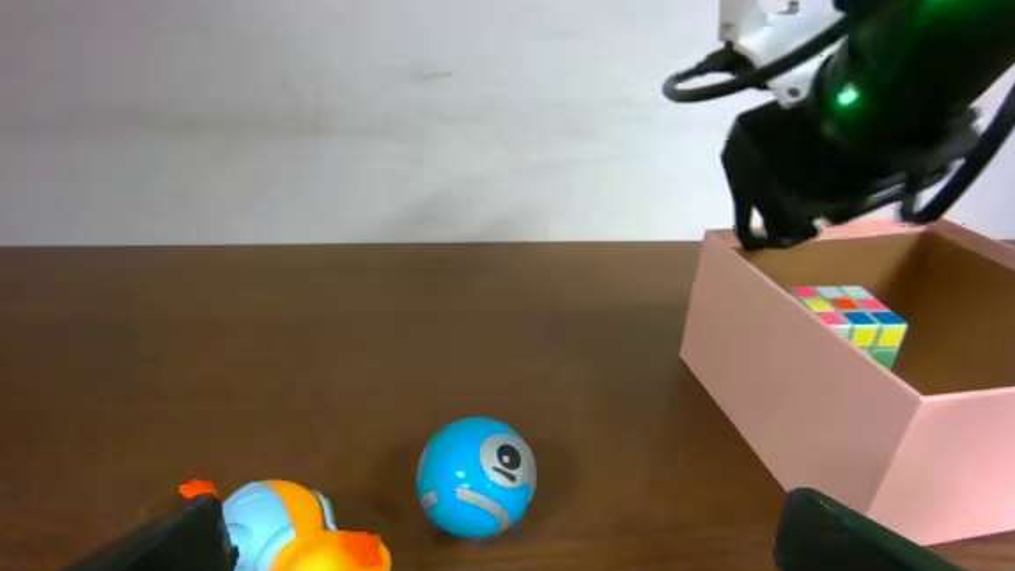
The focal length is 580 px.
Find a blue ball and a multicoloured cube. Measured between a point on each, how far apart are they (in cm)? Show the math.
Blue ball: at (479, 477), depth: about 25.9 cm
Multicoloured cube: at (854, 318), depth: about 37.3 cm
Offset in the image plane: about 24.9 cm
Depth offset = 37.3 - 25.9 = 11.4 cm
Total distance = sqrt(offset in the image plane^2 + depth offset^2) = sqrt(24.9^2 + 11.4^2) = 27.4 cm
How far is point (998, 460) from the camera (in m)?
0.247
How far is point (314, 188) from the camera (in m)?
0.582
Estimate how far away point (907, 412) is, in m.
0.233
